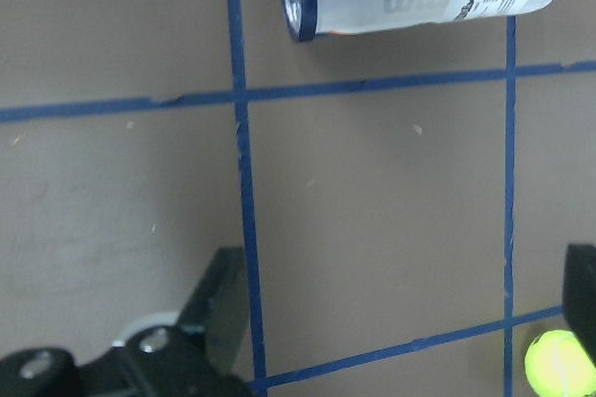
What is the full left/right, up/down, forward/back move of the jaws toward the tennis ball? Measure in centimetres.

right 15.6 cm; down 24.3 cm; forward 27.6 cm

